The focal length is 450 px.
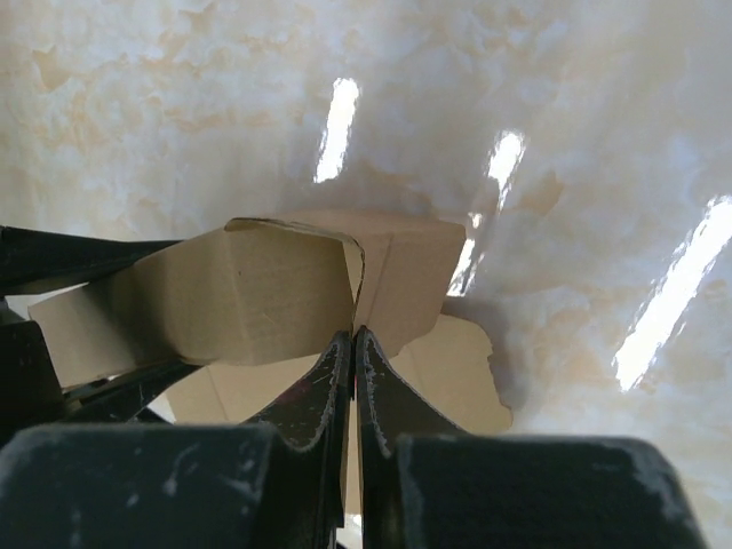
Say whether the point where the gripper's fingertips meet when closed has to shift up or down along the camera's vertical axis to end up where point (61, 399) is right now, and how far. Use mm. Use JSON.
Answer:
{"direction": "down", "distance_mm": 34}

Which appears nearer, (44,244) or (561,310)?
(44,244)

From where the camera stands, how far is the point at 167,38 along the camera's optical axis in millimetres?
269

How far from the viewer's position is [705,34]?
0.533ft

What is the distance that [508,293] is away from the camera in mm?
221

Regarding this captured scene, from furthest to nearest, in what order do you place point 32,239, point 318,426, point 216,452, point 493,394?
1. point 493,394
2. point 32,239
3. point 318,426
4. point 216,452

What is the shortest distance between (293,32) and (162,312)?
158 millimetres

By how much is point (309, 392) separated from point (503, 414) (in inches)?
6.91

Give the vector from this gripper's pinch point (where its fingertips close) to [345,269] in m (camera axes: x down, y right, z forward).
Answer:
(-0.023, -0.003, 0.011)

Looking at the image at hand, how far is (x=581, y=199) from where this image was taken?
0.640 ft

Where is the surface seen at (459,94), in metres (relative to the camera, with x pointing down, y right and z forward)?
(-0.085, 0.043, 0.205)

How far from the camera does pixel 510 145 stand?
0.202m

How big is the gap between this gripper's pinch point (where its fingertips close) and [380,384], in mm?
53

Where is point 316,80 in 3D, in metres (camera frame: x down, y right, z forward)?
(-0.104, -0.026, 0.234)

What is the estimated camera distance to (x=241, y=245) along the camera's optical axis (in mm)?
149

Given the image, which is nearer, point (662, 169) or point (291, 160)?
point (662, 169)

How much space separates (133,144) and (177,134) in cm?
4.4

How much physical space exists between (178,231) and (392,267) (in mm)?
205

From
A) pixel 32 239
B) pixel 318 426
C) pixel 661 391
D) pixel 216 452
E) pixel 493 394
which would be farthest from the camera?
pixel 493 394

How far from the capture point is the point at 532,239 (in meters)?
0.209

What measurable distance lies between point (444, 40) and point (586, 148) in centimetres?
7.9

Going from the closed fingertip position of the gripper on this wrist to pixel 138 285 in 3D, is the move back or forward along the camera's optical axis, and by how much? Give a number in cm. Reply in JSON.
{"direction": "forward", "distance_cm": 3.5}

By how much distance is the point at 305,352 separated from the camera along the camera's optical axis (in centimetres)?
15.9

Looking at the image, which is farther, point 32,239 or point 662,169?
point 662,169

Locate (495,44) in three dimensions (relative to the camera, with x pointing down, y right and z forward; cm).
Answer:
(-10.2, 5.6, 19.3)

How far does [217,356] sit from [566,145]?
0.167 meters

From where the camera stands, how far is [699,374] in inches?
7.61
